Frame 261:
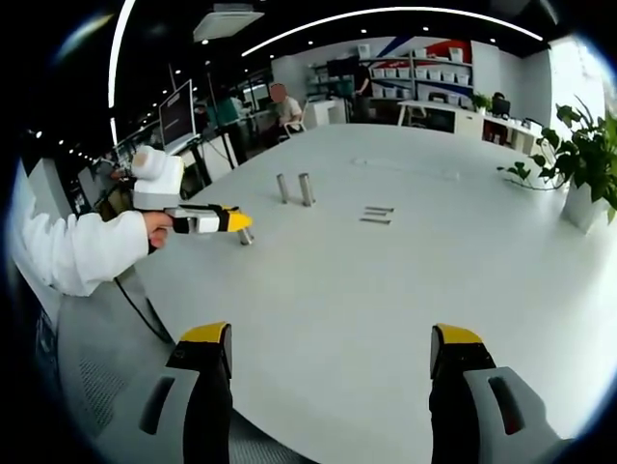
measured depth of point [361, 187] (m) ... 0.432
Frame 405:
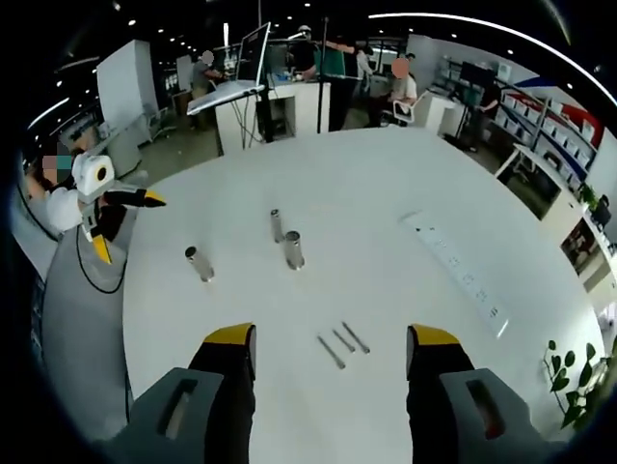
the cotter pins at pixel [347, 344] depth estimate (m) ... 0.233
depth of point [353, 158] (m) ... 0.531
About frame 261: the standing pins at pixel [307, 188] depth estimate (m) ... 0.382
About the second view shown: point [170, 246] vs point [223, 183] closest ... point [170, 246]
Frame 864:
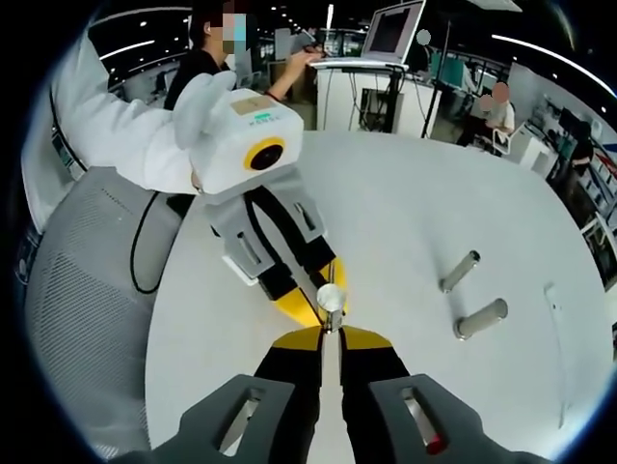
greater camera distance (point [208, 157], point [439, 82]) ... point [439, 82]
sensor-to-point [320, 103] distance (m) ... 1.640
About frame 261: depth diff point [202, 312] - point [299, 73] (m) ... -4.066
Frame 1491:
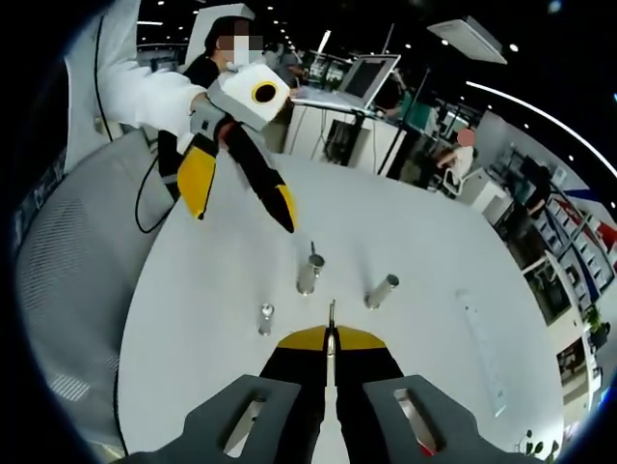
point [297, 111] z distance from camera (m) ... 1.715
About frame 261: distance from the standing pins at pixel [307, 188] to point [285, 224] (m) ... 0.081
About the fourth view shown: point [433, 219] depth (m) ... 0.551
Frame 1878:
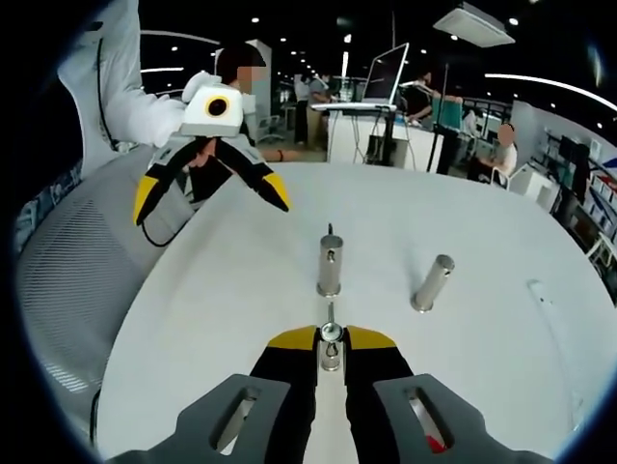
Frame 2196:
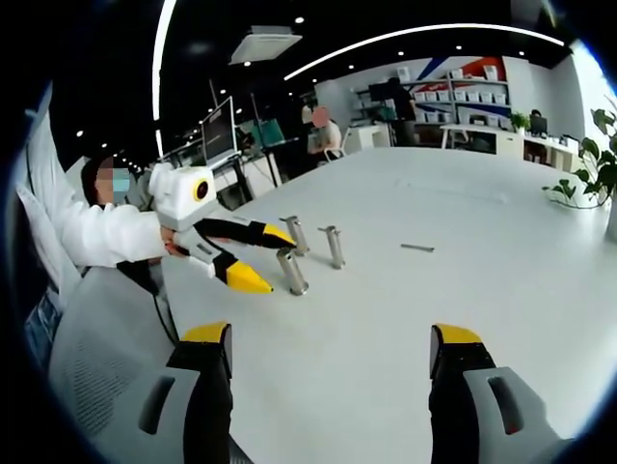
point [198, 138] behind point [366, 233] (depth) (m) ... 3.784
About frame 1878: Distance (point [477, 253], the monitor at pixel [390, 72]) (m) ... 0.615
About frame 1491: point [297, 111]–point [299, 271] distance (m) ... 1.915
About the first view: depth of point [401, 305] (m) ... 0.215
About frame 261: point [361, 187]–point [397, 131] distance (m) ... 0.597
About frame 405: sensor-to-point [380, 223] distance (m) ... 0.373
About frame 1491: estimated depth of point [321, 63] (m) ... 3.285
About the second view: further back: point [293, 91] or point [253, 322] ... point [293, 91]
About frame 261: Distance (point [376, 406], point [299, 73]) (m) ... 6.262
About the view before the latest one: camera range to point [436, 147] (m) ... 1.606
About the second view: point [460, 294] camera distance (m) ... 0.277
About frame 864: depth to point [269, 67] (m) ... 3.153
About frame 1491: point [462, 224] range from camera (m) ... 0.609
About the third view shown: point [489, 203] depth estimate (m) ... 0.294
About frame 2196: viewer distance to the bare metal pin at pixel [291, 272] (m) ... 0.242
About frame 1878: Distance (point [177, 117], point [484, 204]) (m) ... 0.683
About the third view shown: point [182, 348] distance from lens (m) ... 0.149
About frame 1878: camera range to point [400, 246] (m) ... 0.269
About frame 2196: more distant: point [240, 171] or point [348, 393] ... point [240, 171]
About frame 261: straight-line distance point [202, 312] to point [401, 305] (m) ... 0.265
